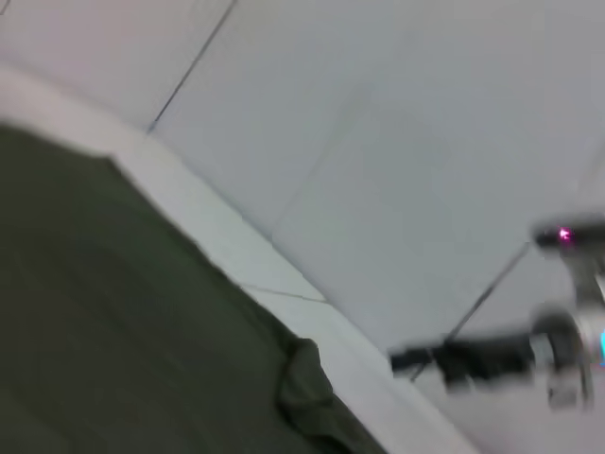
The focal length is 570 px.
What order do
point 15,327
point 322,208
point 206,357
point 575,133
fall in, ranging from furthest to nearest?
point 322,208, point 575,133, point 206,357, point 15,327

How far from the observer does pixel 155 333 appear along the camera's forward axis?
466mm

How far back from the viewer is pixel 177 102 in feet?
3.976

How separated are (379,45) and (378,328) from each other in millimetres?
502

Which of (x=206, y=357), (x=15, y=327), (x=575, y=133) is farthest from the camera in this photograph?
(x=575, y=133)

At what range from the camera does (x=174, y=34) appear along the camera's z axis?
3.679ft

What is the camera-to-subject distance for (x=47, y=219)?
1.689 ft

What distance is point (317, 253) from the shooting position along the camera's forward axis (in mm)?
1029

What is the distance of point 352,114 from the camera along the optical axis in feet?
3.416

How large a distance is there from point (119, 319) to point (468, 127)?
69.2cm

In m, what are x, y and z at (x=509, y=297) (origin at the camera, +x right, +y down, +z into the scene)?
(0.322, 0.101, 0.873)

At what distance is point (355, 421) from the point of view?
0.575 metres

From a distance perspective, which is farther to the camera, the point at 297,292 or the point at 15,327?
the point at 297,292

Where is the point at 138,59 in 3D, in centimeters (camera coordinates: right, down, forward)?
(-30.0, -32.6, 110.4)

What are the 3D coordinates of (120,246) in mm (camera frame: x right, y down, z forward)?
(-173, 16, 570)

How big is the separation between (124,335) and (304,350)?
253 mm

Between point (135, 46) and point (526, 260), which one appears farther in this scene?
point (135, 46)

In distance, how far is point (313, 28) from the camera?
1.102m

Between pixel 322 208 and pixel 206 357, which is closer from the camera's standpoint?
pixel 206 357

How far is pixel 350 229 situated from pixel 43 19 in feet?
2.014

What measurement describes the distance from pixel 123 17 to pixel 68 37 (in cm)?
10.4

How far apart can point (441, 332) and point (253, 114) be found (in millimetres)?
545

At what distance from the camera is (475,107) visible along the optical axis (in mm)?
946
